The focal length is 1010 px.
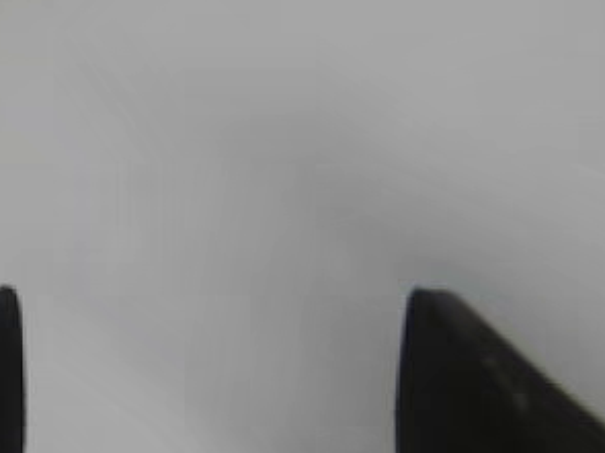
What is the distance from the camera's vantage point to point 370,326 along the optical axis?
12.79 inches

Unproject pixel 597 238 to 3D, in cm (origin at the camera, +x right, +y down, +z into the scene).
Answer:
(8.8, 0.3, 32.1)

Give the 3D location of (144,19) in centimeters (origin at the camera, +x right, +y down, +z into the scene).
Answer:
(-5.7, -7.5, 35.6)

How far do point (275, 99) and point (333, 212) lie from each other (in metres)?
0.044

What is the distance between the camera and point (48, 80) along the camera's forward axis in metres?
0.356

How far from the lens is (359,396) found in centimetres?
32.1

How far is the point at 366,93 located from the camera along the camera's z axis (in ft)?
1.115

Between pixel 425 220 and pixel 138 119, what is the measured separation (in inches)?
4.08

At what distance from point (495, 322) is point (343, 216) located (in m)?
0.056

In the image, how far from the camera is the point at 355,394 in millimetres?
321

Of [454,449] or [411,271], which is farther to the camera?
[411,271]

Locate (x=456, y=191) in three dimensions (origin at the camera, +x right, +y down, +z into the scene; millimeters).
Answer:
(48, -12, 329)

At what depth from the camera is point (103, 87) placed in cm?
35.3

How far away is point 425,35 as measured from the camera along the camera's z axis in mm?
341

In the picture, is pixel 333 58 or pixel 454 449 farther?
pixel 333 58

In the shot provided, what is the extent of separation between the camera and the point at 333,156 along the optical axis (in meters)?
0.337

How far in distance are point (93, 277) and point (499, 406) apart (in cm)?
26.0

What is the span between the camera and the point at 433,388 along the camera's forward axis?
10.8cm

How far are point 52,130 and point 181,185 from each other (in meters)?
0.053

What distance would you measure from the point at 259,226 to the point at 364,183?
37mm
